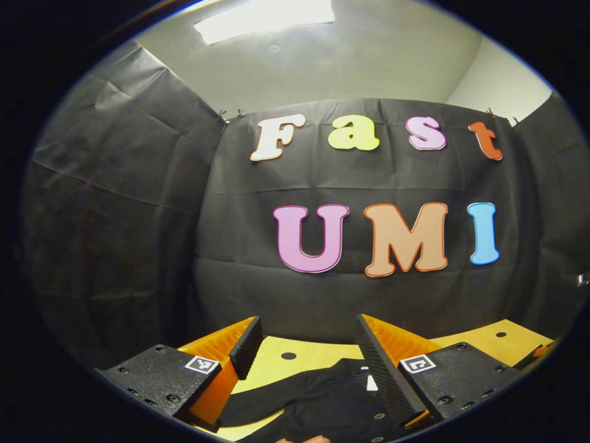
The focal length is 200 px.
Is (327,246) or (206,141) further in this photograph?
(206,141)

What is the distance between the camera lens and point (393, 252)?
613 millimetres

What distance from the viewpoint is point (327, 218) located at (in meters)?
0.720

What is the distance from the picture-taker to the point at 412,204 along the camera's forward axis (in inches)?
24.54

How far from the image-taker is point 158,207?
25.69 inches

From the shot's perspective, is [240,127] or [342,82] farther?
[342,82]

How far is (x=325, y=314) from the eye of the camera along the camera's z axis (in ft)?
2.130

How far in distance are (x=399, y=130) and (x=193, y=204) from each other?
1.065m

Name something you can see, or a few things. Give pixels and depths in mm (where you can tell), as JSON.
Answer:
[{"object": "garment", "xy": [322, 400]}, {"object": "table", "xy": [286, 369], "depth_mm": 428}]

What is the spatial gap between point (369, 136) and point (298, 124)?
378 mm

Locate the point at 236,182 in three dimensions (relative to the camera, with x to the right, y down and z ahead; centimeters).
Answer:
(-29.6, -22.3, 93.6)

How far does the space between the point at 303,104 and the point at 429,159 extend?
2.537 feet

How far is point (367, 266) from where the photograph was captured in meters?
0.639

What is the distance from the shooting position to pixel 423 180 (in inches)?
24.49

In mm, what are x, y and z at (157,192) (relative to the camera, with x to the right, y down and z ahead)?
(-565, -135, 644)

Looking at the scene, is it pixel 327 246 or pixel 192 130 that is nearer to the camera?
pixel 327 246

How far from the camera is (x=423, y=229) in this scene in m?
0.582

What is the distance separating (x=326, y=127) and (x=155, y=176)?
0.816 metres
